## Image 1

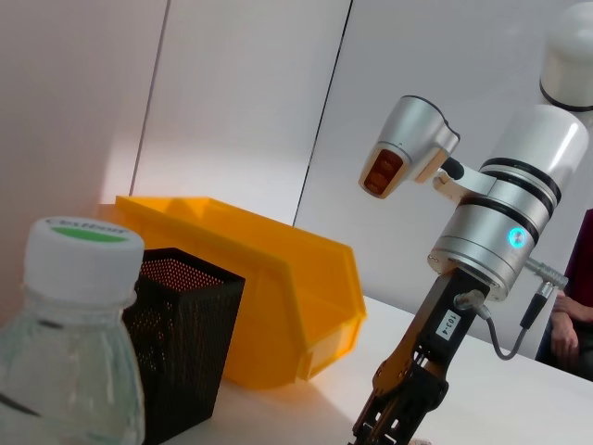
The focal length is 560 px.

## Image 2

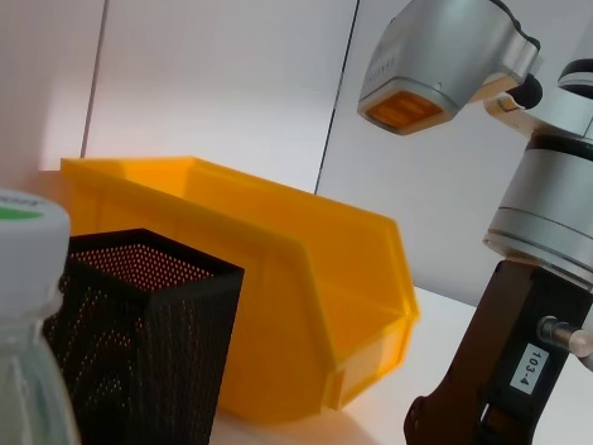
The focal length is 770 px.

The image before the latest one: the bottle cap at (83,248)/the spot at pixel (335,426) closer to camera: the bottle cap at (83,248)
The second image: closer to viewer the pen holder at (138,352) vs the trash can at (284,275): the pen holder
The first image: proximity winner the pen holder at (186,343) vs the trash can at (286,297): the pen holder
